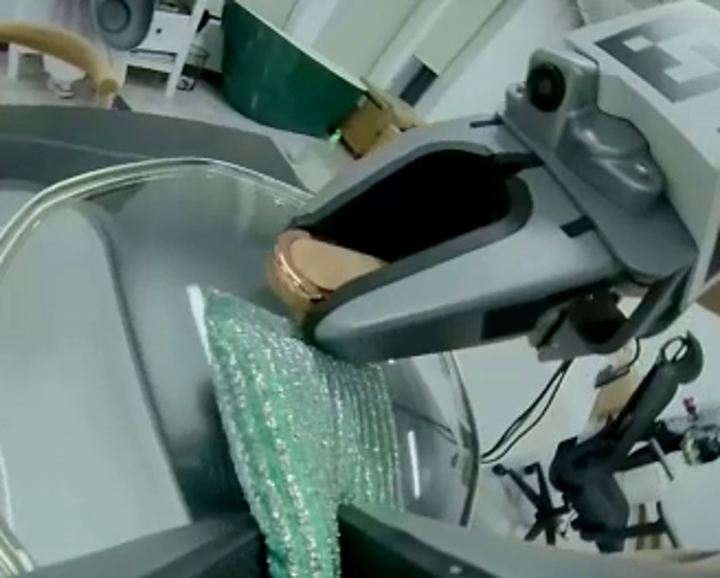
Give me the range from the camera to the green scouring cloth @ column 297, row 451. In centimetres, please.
9.0 centimeters
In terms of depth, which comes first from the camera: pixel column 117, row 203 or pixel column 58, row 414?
Pixel column 58, row 414
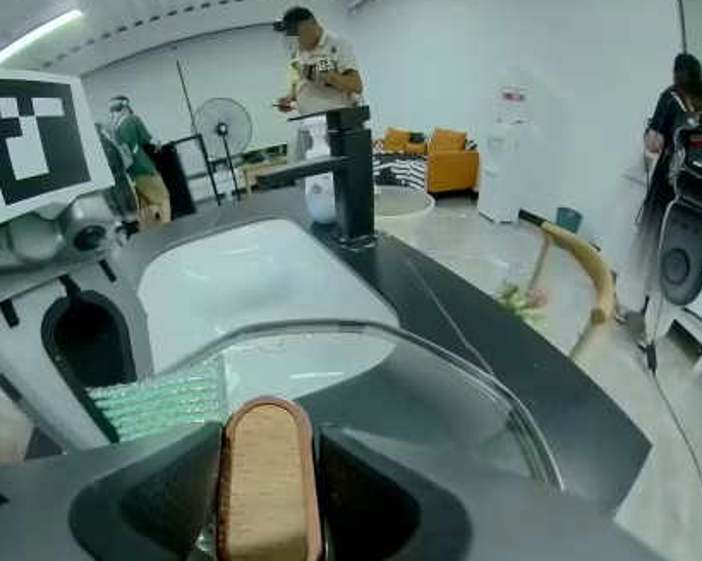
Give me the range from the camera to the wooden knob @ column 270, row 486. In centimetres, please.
7.1 centimeters
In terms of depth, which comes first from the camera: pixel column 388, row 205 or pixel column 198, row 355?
Pixel column 198, row 355
